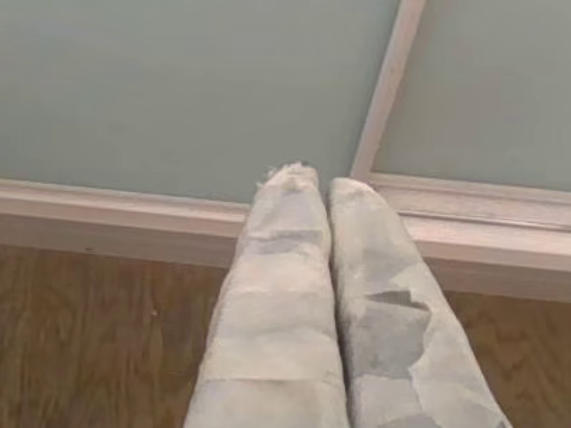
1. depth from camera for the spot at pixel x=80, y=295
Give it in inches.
29.0 in
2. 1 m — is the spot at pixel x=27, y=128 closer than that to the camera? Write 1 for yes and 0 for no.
1
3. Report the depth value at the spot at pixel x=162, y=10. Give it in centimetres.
51.6 cm
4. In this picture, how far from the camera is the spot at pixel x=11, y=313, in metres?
0.722 m
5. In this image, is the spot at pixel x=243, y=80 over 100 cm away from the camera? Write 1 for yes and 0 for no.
0
